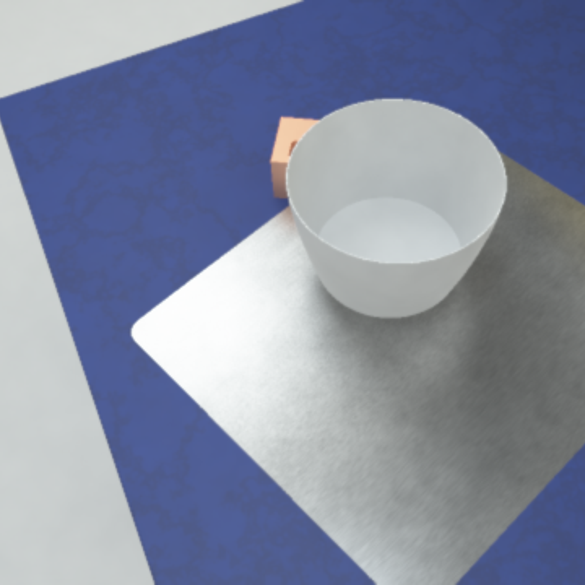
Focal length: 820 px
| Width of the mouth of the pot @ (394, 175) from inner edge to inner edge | 21.6cm |
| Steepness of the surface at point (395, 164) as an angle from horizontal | 77 deg |
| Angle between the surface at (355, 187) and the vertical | 15 deg |
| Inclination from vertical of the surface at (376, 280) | 9 deg |
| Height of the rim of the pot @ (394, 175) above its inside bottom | 13.1cm |
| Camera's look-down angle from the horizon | 56 deg |
